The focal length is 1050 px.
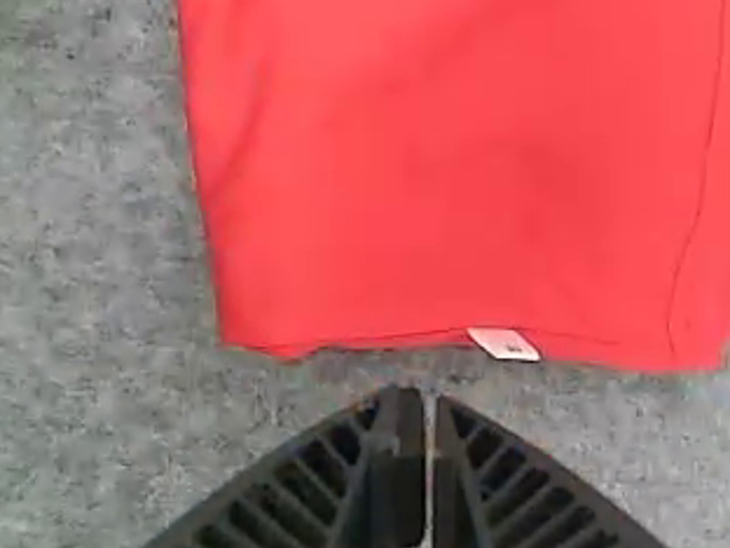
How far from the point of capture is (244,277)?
0.918ft

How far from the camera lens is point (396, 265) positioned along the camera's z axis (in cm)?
28.4

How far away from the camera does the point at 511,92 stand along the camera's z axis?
29.5cm

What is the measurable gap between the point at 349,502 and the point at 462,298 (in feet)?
0.587

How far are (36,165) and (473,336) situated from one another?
125 mm

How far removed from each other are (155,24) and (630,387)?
0.587 feet

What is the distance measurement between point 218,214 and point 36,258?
0.162ft

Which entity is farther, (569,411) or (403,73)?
(569,411)

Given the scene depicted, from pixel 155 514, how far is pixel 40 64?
12.4cm

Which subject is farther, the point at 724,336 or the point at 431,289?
the point at 724,336

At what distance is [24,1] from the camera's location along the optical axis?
0.297 metres

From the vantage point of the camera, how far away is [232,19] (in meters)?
0.290

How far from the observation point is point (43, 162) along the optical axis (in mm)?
295

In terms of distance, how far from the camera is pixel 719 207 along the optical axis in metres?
0.311

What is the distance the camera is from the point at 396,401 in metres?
0.132

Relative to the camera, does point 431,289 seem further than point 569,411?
No

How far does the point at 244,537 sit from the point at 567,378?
0.761 feet

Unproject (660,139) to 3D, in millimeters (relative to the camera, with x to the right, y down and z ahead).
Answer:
(88, -40, 307)

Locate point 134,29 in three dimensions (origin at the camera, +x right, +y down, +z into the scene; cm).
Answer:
(-6.3, -6.8, 30.2)

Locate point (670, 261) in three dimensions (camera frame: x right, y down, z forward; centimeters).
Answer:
(9.1, -0.4, 30.8)

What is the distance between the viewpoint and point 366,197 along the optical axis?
0.930ft
